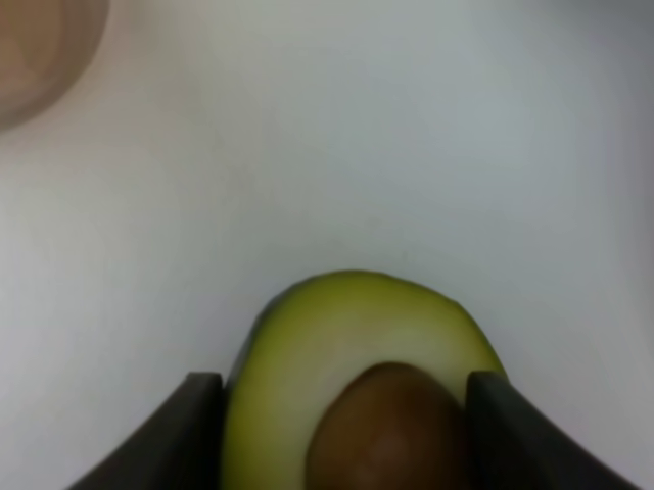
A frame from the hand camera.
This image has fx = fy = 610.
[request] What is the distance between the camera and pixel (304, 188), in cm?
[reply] 14 cm
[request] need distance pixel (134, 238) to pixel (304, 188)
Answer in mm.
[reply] 40 mm
